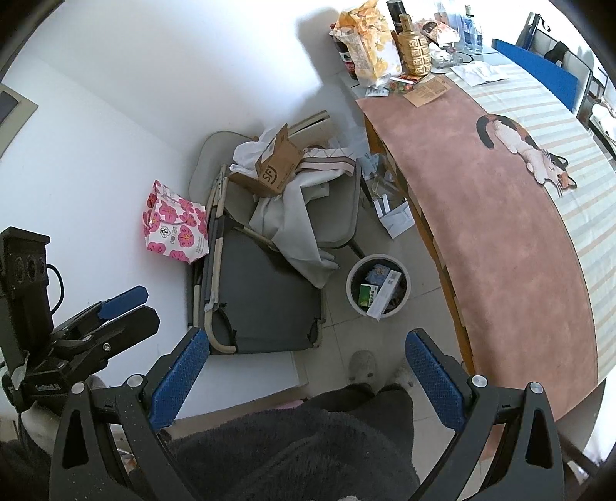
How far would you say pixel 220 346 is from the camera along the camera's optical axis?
2.020 ft

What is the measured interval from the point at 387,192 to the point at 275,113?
2.265 ft

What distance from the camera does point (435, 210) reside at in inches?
16.05

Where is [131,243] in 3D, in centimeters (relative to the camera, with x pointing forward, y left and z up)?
(54.3, 48.9, 5.2)

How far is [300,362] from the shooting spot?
1.141 m

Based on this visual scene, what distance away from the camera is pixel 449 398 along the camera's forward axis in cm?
6.4

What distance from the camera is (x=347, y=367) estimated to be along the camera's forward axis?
1.063 metres

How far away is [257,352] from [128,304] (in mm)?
634

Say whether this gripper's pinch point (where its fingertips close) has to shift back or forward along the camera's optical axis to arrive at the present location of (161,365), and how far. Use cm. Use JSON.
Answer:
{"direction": "back", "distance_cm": 5.5}

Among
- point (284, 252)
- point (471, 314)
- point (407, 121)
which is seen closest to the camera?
point (471, 314)

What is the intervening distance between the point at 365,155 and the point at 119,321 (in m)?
0.928

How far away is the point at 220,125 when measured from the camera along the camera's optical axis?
77.0 centimetres

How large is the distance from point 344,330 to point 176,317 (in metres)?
0.783

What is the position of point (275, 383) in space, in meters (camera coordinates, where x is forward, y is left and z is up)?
(0.935, 0.125, -0.527)

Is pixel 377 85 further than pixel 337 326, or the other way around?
pixel 337 326

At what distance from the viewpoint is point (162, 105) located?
0.593m

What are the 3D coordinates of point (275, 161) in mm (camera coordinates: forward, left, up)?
(733, 95, 329)

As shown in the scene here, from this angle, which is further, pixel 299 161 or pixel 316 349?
pixel 316 349

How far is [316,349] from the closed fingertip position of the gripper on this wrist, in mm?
1107

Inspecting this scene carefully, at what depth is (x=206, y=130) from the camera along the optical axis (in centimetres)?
77.1

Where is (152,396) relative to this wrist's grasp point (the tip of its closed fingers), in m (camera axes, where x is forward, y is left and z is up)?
(-0.071, 0.052, -0.009)

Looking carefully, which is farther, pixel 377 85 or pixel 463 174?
pixel 377 85

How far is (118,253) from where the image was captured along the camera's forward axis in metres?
0.494

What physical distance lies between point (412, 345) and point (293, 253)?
781 millimetres

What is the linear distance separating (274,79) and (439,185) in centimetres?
66.0

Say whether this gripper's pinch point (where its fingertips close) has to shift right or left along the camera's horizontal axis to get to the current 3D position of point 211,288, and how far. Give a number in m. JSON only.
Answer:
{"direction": "left", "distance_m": 0.255}

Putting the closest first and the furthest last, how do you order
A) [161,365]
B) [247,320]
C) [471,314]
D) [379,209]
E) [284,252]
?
[161,365], [471,314], [247,320], [284,252], [379,209]
